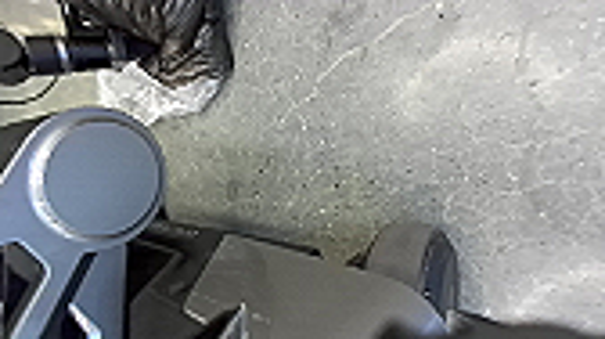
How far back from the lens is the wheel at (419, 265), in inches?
approximately 11.4 in

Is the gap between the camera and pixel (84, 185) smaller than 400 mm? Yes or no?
yes

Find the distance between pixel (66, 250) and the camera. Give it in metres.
approximately 0.264 m

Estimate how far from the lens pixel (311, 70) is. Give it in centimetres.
approximately 45.5 cm

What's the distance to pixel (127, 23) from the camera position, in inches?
approximately 18.8 in

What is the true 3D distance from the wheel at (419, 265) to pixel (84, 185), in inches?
approximately 11.5 in

